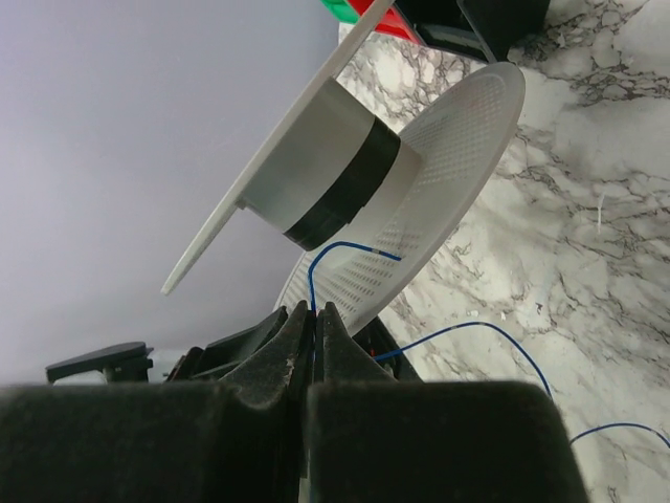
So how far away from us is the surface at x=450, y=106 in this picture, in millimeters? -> 221 millimeters
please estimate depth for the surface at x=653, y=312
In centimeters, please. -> 24.4 centimeters
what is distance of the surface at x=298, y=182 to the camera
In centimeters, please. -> 18.5 centimeters
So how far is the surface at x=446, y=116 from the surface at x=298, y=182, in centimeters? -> 9.1 centimeters
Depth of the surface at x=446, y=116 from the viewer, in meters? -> 0.216 meters
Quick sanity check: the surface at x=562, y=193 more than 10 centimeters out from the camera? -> yes
